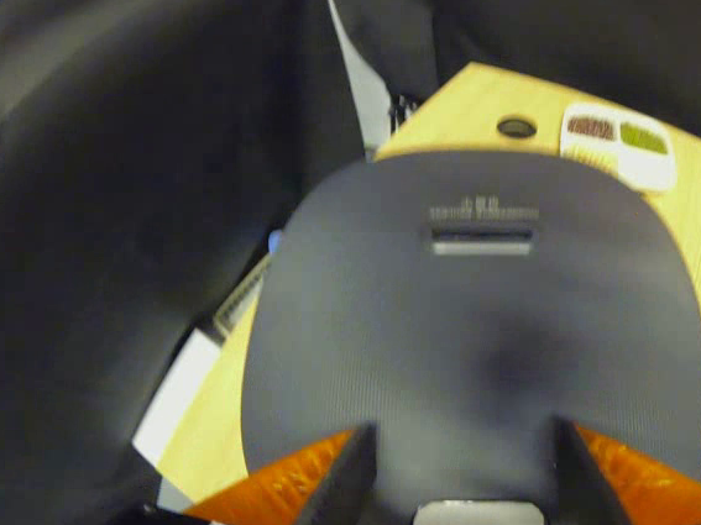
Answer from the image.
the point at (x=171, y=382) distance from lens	1.046 m.
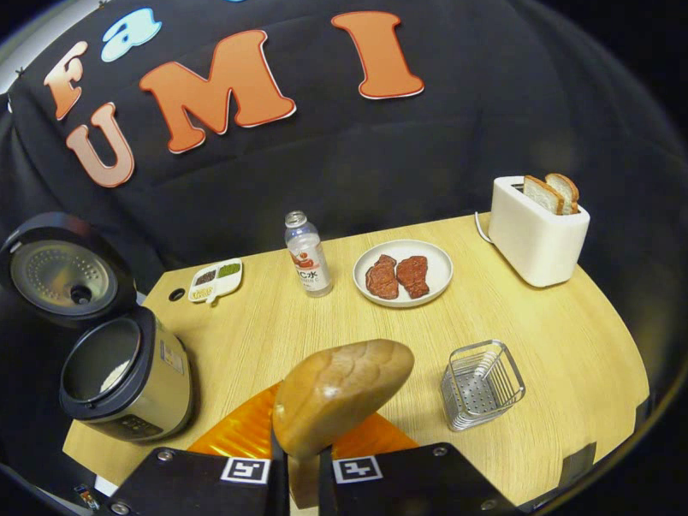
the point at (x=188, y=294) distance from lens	0.650 m.
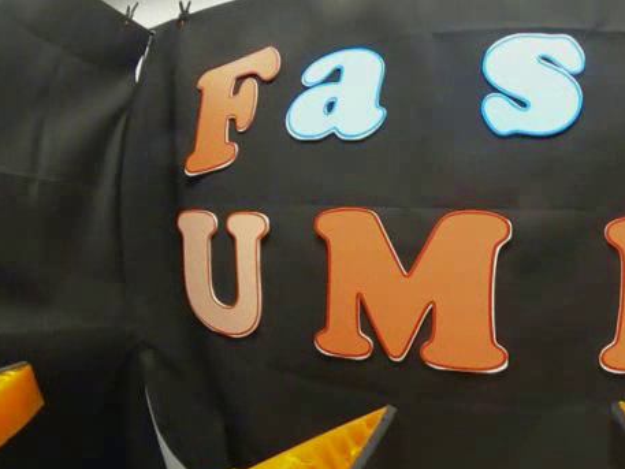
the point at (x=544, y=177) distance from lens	0.636 m.
